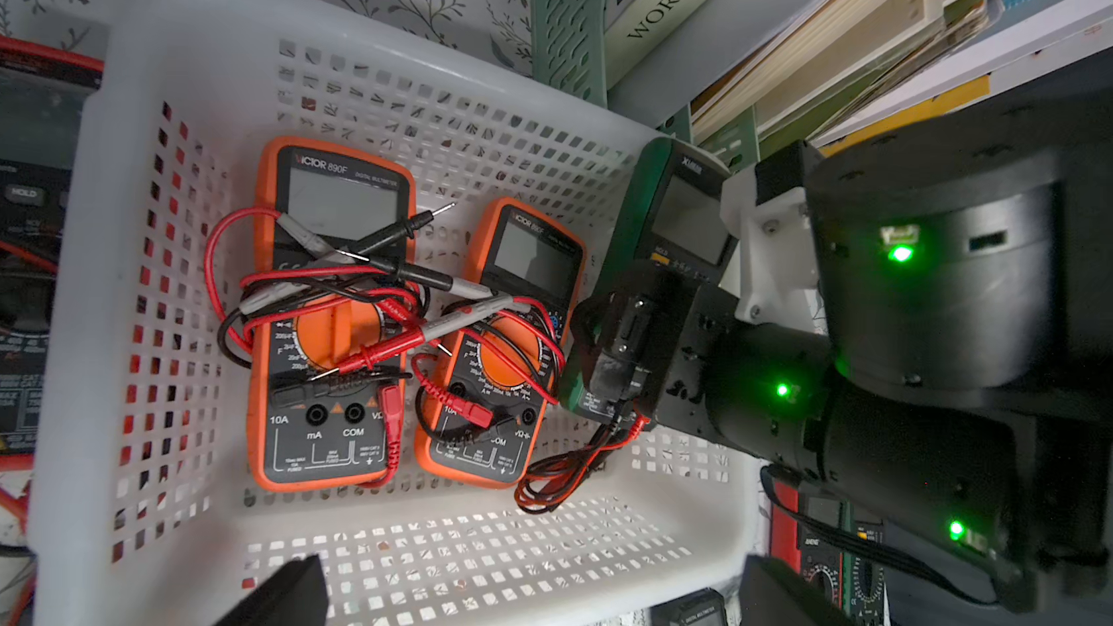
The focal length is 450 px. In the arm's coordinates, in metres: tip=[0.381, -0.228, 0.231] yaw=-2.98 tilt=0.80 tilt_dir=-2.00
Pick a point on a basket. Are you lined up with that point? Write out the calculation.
Basket: at (238, 62)
Spot straight below the gripper: (370, 476)
Gap right in the image: about -0.073 m
Gap up in the image: about 0.169 m
Image right, in the arm's axes = (cos(yaw), sin(yaw)) = (cos(-2.98), sin(-2.98)) = (-0.987, -0.161)
Image up, in the arm's axes = (-sin(yaw), cos(yaw)) = (0.161, -0.987)
Move = gap right * image right + gap up * image up = -0.073 * (-0.987, -0.161) + 0.169 * (0.161, -0.987) = (0.099, -0.155) m
New position = tip + move = (0.381, -0.228) + (0.099, -0.155) = (0.480, -0.383) m
Distance to move = sqrt(0.099^2 + (-0.155)^2) = 0.184 m
Lined up (within 0.02 m)? 0.184 >= 0.02, so no
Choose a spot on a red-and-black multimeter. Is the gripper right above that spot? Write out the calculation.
Red-and-black multimeter: at (12, 90)
Spot straight below the gripper: (370, 476)
Gap right in the image: about -0.154 m
Gap up in the image: about 0.158 m
Image right, in the arm's axes = (cos(yaw), sin(yaw)) = (cos(-2.98), sin(-2.98)) = (-0.987, -0.161)
Image up, in the arm's axes = (-sin(yaw), cos(yaw)) = (0.161, -0.987)
Move = gap right * image right + gap up * image up = -0.154 * (-0.987, -0.161) + 0.158 * (0.161, -0.987) = (0.177, -0.131) m
New position = tip + move = (0.381, -0.228) + (0.177, -0.131) = (0.558, -0.359) m
Distance to move = sqrt(0.177^2 + (-0.131)^2) = 0.220 m
Lined up (within 0.02 m)? 0.220 >= 0.02, so no
